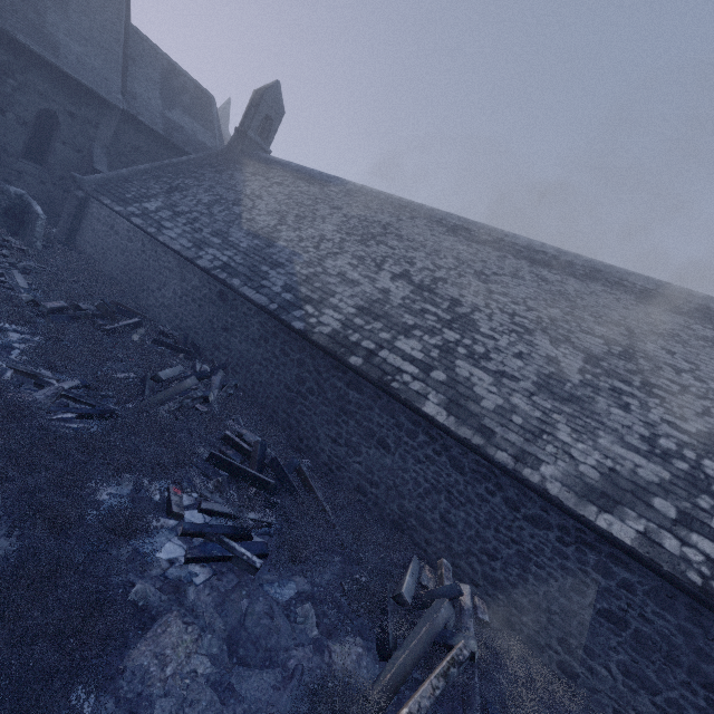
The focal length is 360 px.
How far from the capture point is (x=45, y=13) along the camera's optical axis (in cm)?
1557

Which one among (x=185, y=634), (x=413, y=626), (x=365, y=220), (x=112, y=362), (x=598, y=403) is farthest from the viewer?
(x=365, y=220)

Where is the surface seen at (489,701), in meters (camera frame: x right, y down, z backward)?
(1.88, 4.89, -5.07)

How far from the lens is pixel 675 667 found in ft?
17.3

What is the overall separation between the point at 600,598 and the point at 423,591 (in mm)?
2867

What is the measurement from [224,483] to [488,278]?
9538 millimetres

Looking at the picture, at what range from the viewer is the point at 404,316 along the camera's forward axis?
9.74m

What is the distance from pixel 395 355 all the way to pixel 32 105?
20307 mm

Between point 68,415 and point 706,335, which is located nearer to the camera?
point 68,415

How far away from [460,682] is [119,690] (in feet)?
13.8

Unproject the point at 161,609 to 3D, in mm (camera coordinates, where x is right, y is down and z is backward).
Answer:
(-2279, 2942, -4156)

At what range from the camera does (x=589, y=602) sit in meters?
5.86

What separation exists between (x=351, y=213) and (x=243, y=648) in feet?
46.7

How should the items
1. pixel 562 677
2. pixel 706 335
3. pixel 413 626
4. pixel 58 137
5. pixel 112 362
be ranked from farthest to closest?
1. pixel 58 137
2. pixel 706 335
3. pixel 112 362
4. pixel 562 677
5. pixel 413 626

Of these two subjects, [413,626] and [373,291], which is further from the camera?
[373,291]

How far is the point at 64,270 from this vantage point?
12.6m

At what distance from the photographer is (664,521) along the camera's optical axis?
5824mm

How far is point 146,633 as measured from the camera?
12.8 ft

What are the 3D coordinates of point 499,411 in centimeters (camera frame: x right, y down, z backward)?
(296, 113, -744)

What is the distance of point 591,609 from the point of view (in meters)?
5.84

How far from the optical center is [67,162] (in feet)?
57.8

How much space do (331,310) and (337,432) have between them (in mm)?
3383

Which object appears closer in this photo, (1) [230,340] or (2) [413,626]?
(2) [413,626]
